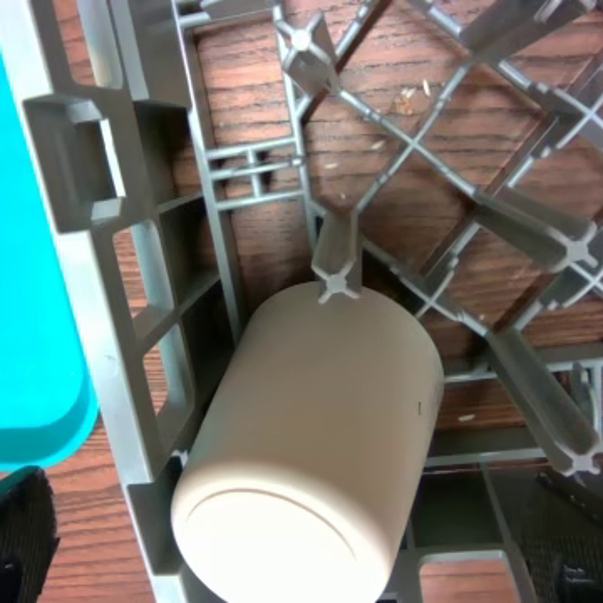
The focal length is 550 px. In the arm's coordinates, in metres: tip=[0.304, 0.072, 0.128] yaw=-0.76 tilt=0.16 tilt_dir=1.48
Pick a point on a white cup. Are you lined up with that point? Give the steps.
White cup: at (297, 486)
Spot straight below the gripper: (307, 369)
Error right in the image ≈ 0.000 m
Error up in the image ≈ -0.016 m
Image right, in the arm's axes = (cos(yaw), sin(yaw)) = (cos(-0.76), sin(-0.76)) = (0.725, -0.689)
Image up, in the arm's axes = (-sin(yaw), cos(yaw)) = (0.689, 0.725)
Move = error right * image right + error up * image up = 0.000 * (0.725, -0.689) + (-0.016) * (0.689, 0.725) = (-0.011, -0.012) m
Target = tip + move = (0.304, 0.072) + (-0.011, -0.012) = (0.293, 0.060) m
Length of the move = sqrt((-0.011)^2 + (-0.012)^2) = 0.016 m
Lined up (within 0.02 m)? 0.016 < 0.02, so yes
